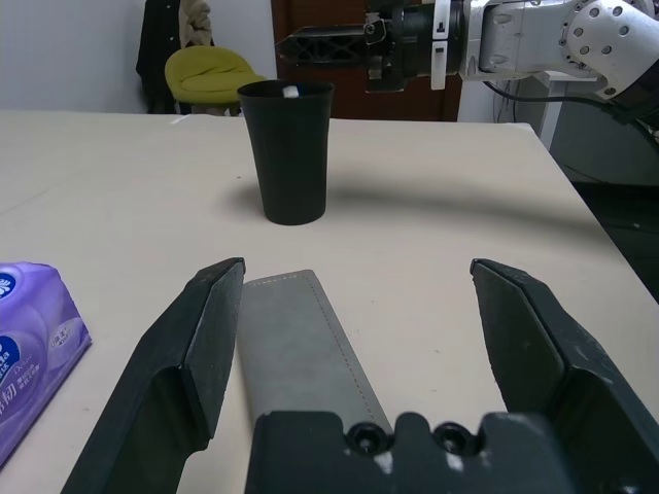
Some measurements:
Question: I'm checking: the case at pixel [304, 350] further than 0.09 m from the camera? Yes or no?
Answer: yes

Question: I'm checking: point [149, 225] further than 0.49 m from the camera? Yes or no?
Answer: no

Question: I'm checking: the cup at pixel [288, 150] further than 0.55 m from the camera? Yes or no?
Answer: no

